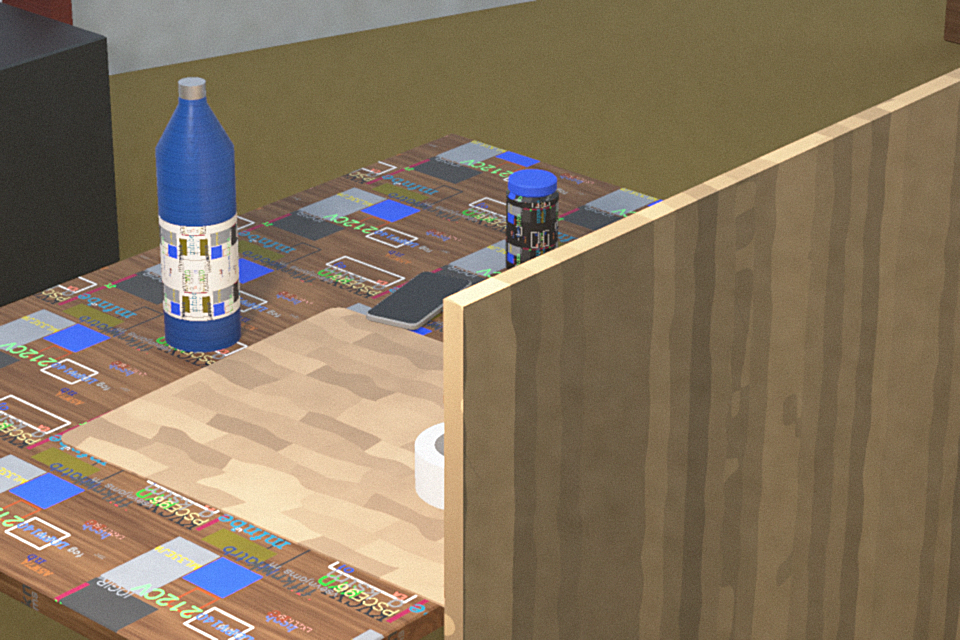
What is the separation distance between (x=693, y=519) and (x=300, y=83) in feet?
11.694

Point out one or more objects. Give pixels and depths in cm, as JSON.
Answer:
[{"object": "phone", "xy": [417, 300], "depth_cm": 310.5}]

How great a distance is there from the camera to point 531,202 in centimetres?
314.5

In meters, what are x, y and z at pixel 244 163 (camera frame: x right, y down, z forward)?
(-0.477, -0.317, 5.311)

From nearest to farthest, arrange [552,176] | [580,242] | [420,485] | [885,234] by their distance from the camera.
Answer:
[580,242] < [885,234] < [420,485] < [552,176]

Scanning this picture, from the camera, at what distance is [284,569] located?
2549 millimetres

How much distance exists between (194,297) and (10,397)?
0.237 m

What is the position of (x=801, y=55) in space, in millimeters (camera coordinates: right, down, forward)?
(728, -599, 5939)

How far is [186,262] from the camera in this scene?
295.1 centimetres

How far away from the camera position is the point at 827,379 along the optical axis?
7.919ft

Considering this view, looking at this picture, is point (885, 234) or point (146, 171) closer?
point (885, 234)

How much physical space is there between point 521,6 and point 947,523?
3.726m

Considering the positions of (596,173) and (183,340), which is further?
(596,173)

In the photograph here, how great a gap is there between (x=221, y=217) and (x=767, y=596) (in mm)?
834

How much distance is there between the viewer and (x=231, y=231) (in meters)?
2.961

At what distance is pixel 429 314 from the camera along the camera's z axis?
120.86 inches

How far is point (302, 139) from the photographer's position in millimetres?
5438

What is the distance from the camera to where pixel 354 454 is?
108.80 inches
